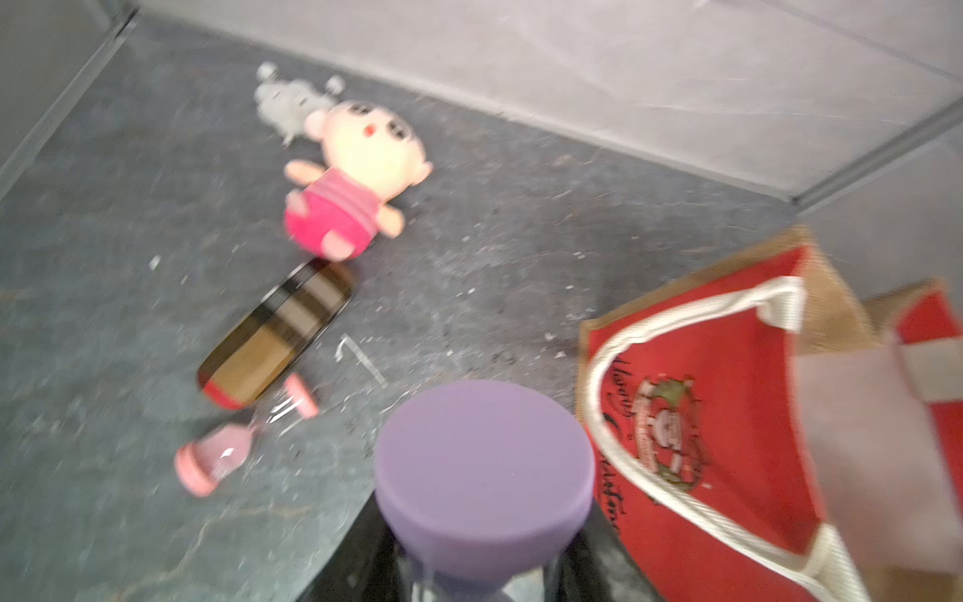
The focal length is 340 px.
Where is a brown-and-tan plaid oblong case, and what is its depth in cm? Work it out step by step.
Pixel: (245, 364)
Edges: (254, 310), (299, 354)
Size in the image = √((299 - 254)² + (354 - 310)²) = 63 px
Actual size ≈ 5.9 cm
Depth = focal length · actual size / size in the image = 340 · 5.9 / 63 = 31.8 cm
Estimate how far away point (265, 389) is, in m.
0.308
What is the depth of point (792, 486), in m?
0.184
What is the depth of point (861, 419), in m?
0.270
